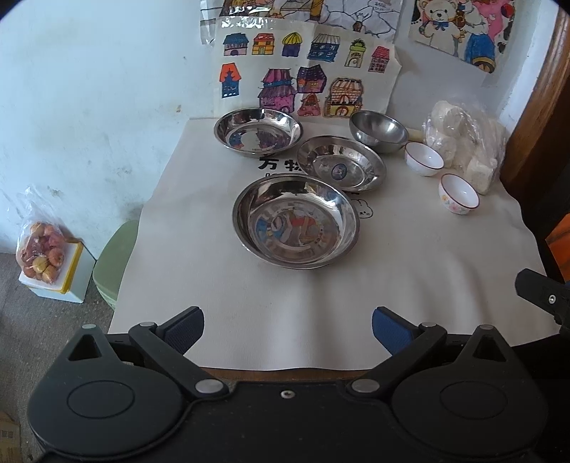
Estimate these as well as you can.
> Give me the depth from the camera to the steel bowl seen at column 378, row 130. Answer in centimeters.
49.7 cm
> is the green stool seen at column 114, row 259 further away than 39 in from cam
no
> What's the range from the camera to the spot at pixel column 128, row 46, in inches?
13.9 in
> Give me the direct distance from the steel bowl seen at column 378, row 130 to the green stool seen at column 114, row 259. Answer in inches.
28.4 in
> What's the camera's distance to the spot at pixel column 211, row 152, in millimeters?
454 mm
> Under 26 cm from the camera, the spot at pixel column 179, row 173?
no
